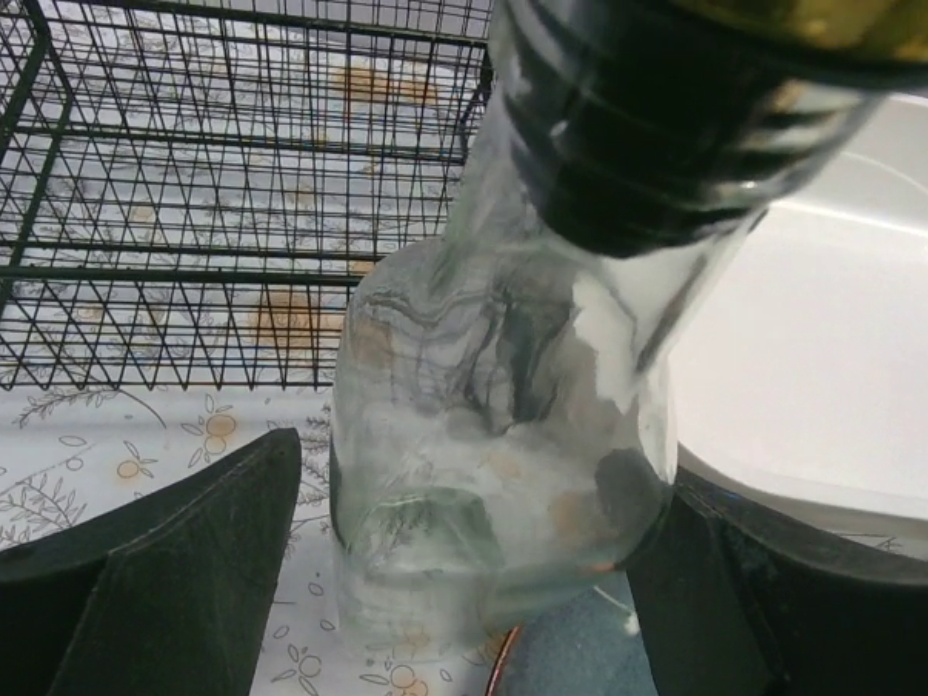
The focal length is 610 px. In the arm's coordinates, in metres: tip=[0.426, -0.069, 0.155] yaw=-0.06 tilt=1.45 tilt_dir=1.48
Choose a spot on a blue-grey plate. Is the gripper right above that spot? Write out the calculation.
Blue-grey plate: pixel (571, 678)
Spot straight below the gripper: (398, 580)
Gap right in the image ≈ 0.069 m
Gap up in the image ≈ -0.038 m
Image right, in the arm's axes = (cos(yaw), sin(yaw)) = (cos(-0.06), sin(-0.06)) = (0.998, -0.060)
Image up, in the arm's axes = (-sin(yaw), cos(yaw)) = (0.060, 0.998)
Move = gap right × image right + gap up × image up = 0.069 × (0.998, -0.060) + (-0.038) × (0.060, 0.998) = (0.067, -0.042) m
New position = tip + move = (0.426, -0.069) + (0.067, -0.042) = (0.493, -0.111) m
Length of the move = √(0.067² + (-0.042)²) = 0.079 m
Lined up (within 0.02 m)? 0.079 ≥ 0.02, so no
